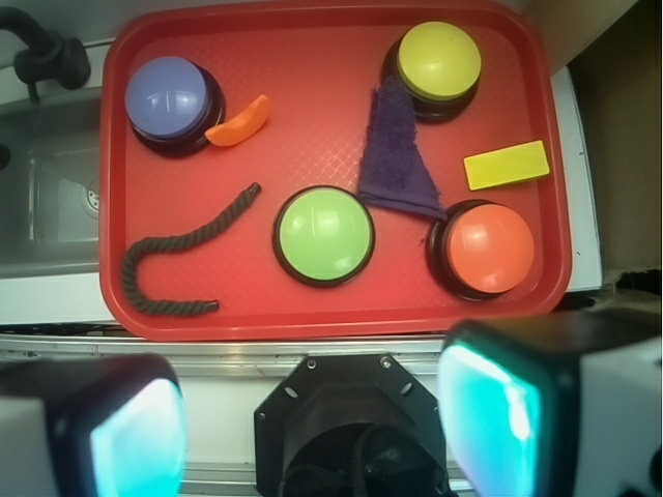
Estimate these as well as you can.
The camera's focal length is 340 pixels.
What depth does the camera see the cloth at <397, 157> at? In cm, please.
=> 29.0 centimetres
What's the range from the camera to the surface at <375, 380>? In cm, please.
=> 26.6 centimetres
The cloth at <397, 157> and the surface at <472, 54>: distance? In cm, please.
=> 10.8 centimetres
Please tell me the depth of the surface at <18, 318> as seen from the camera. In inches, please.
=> 11.5 inches
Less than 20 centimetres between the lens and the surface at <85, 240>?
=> no
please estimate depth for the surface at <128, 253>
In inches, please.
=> 11.5 inches
